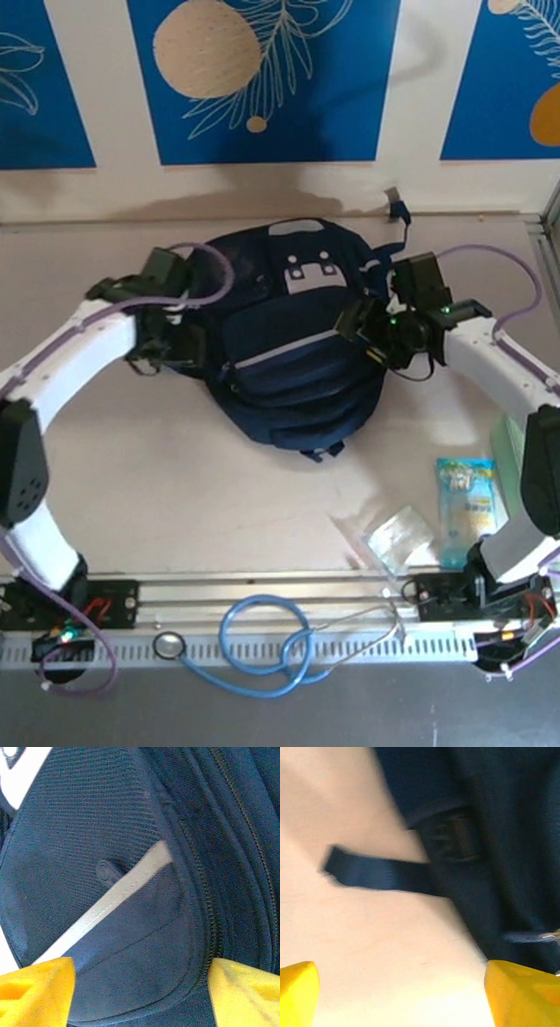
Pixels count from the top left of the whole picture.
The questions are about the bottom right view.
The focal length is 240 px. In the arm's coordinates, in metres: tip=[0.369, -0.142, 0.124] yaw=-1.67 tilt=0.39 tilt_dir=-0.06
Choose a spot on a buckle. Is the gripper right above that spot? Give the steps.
Buckle: at (452, 838)
Where the gripper would land: (403, 918)
Gap right in the picture ≈ 0.033 m
Gap up in the picture ≈ 0.061 m
Picture right, in the arm's axes = (cos(yaw), sin(yaw)) = (cos(-1.67), sin(-1.67)) = (-0.099, -0.995)
Picture up, in the arm's axes = (-sin(yaw), cos(yaw)) = (0.995, -0.099)
Move = gap right × picture right + gap up × picture up = 0.033 × (-0.099, -0.995) + 0.061 × (0.995, -0.099) = (0.057, -0.039) m
New position = tip + move = (0.369, -0.142) + (0.057, -0.039) = (0.426, -0.181) m
Distance to move = √(0.057² + (-0.039)²) = 0.069 m
Lined up (within 0.02 m)? 0.069 ≥ 0.02, so no
